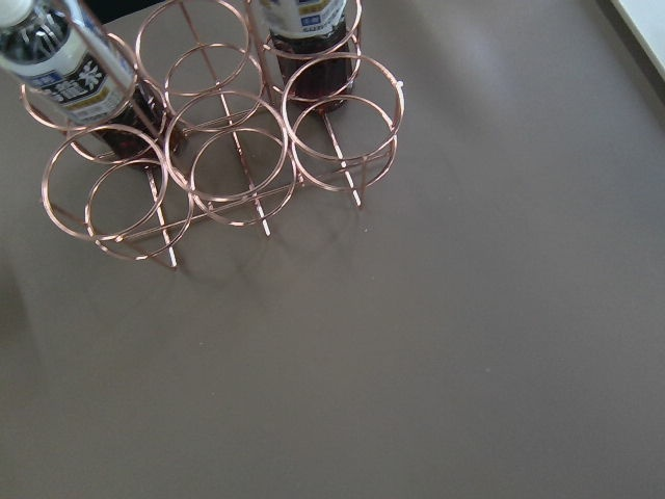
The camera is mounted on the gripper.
Input: Checking: how far is the point at 49,67 from the point at 498,32 in mm? Leave out the unit.
Output: 406
Input: Checking: how far is the point at 371,286 from the point at 591,19 in mm? Leave out the unit.
Output: 356
Input: Checking: how far is the point at 163,85 from the point at 165,456 in mm? Leave out the unit.
Output: 345
Input: What's the z-distance of the point at 371,286 from the camera in mm? Leave out the unit.
Output: 431
Input: Find the depth of the point at 165,456. Give it in mm. Leave out the unit.
Output: 402
Input: Camera distance of the point at 463,89 in mm? Leave out the unit.
Output: 473
Input: distance from camera to the point at 49,67 in mm? Leave out the unit.
Output: 289
Input: Depth reading at the point at 163,85 in mm? Leave out the unit.
Output: 479
